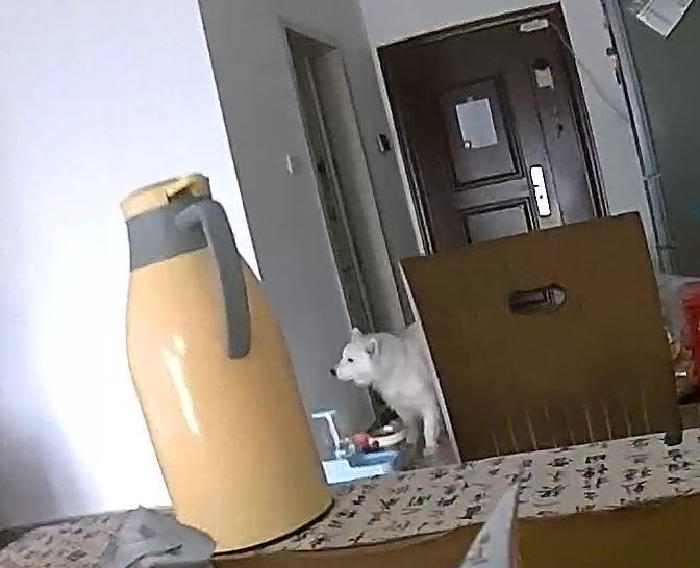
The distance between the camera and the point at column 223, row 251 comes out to 58.2 centimetres.
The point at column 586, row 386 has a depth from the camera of 117.0 centimetres.
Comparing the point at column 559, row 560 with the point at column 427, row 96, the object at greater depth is the point at column 427, row 96.
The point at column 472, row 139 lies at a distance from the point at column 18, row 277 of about 285.8 centimetres.
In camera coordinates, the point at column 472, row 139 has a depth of 486.5 centimetres.
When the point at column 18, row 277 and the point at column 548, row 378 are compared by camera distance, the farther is the point at column 18, row 277.
